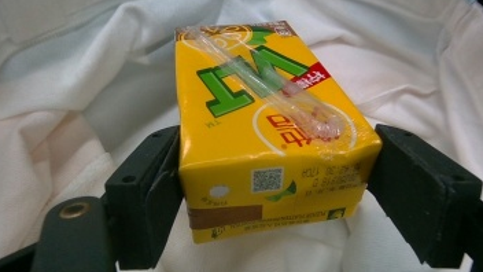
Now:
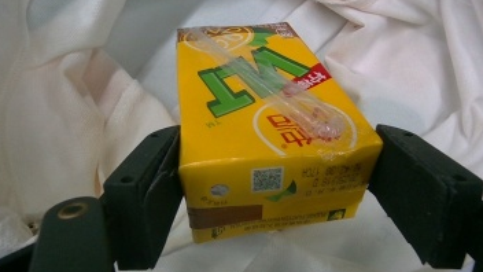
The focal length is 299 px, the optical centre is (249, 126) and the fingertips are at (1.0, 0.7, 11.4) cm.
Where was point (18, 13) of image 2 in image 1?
out of view
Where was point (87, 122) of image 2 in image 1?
[24, 192]
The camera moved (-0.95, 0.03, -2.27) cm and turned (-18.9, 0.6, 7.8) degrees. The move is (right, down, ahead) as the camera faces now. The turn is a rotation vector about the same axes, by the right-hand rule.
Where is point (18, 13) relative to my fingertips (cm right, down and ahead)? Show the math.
Match in image 1: out of view, so can't triangulate
Estimated depth ~ 12.2 cm
Right of the camera ~ -9.6 cm
Down from the camera ~ -4.7 cm
From the fingertips = (right, down, depth) - fingertips = (-9.6, -4.7, 12.2) - (1.0, 0.7, 11.4) = (-10.6, -5.4, 0.8) cm
Between the fingers? no
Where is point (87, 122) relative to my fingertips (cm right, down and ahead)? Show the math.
Match in image 1: (24, 192)
Lens distortion: small
Without the rotation = (24, 192) rotated by (18.9, -0.6, -7.8) degrees = (31, 122)
Disparity in x = 31 - 87 = -56 px
Pixels from centre = 31 - 249 = -218 px
Depth = (focal length * move right - pixels from centre * move ahead) / disparity = (299 * (-0.95) - (-218) * (-2.27)) / (-56) = (-284.05 - 494.86) / (-56) = -778.91 / (-56) = 13.9 cm
Right of the camera = (x - centre x) * depth / focal length = (87 - 249) * 13.9 / 299 = -7.5 cm
Down from the camera = (y - centre y) * depth / focal length = (122 - 126) * 13.9 / 299 = -0.2 cm
From the fingertips = (right, down, depth) - fingertips = (-7.5, -0.2, 13.9) - (1.0, 0.7, 11.4) = (-8.5, -0.9, 2.5) cm
Between the fingers? no
